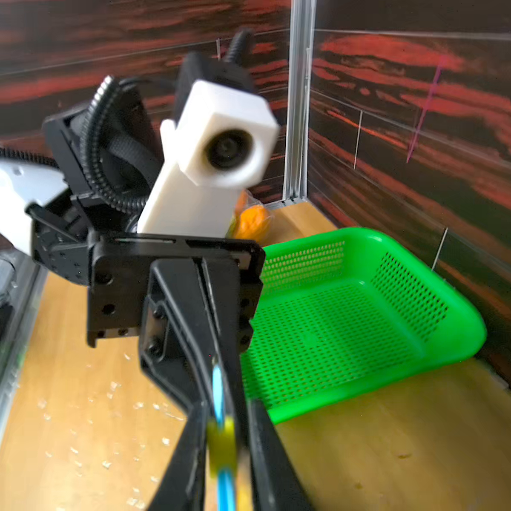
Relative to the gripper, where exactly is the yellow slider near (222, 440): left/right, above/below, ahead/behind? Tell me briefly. To get to the yellow slider near (222, 440): 0.000m to the right, 0.005m down and 0.004m back.
